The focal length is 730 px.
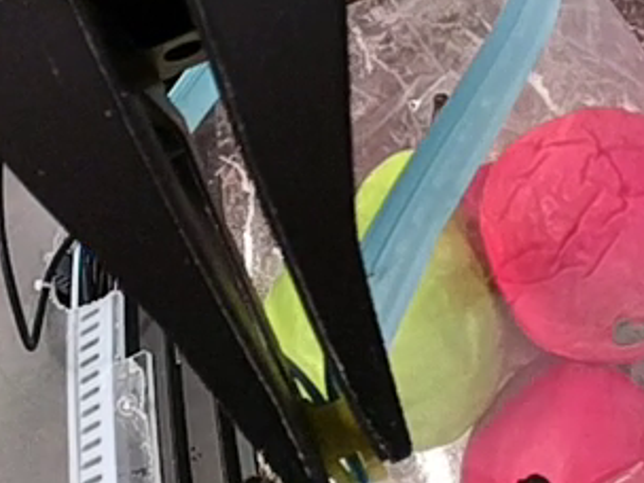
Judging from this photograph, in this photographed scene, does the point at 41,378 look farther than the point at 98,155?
Yes

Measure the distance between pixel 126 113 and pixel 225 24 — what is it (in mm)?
14

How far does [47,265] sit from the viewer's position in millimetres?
494

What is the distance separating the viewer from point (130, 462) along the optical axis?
14.23 inches

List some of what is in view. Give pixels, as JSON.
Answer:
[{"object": "green fruit", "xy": [445, 342]}, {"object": "zip-top bag", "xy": [594, 34]}]

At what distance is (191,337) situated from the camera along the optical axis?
86 mm

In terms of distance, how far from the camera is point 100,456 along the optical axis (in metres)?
0.376

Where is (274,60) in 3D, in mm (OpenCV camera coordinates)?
(-5, -19, 77)

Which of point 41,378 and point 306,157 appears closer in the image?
point 306,157

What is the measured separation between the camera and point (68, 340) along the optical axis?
43.9cm

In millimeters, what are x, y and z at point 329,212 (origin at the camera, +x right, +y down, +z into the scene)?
(1, -3, 84)

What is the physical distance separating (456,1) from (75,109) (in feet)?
1.181

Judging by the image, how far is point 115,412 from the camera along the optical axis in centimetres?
38.6

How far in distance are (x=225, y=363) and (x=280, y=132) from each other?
0.096ft

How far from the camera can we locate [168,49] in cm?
12.5

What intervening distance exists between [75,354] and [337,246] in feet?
1.261

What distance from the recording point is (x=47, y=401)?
424 millimetres

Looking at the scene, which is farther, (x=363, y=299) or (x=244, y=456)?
(x=244, y=456)
